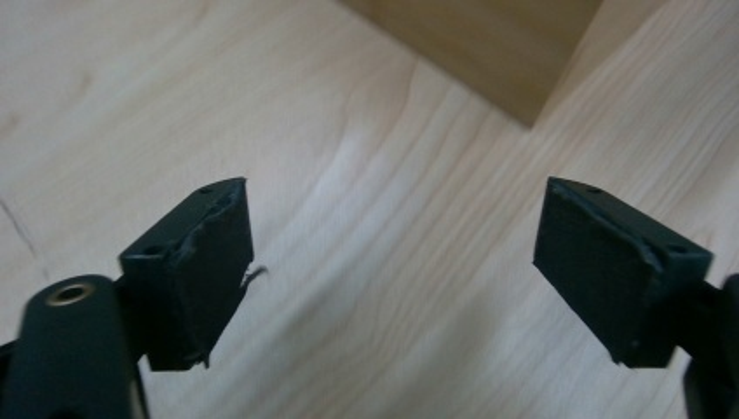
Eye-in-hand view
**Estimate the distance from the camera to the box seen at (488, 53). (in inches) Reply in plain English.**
I'd say 6 in.

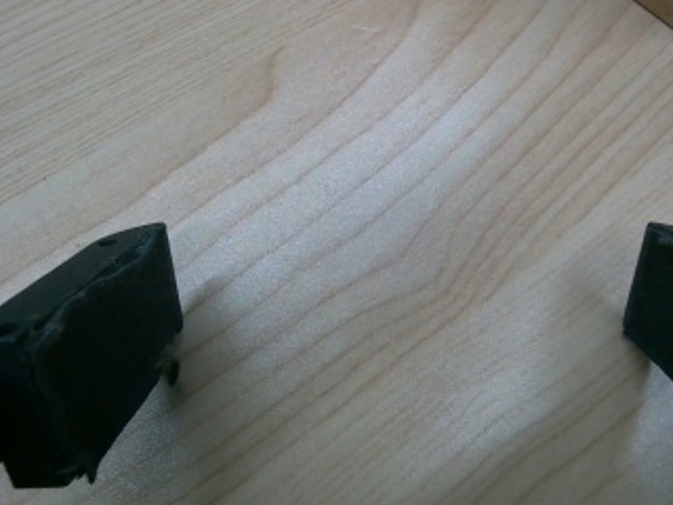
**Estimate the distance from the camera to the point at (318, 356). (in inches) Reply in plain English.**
I'd say 4 in.

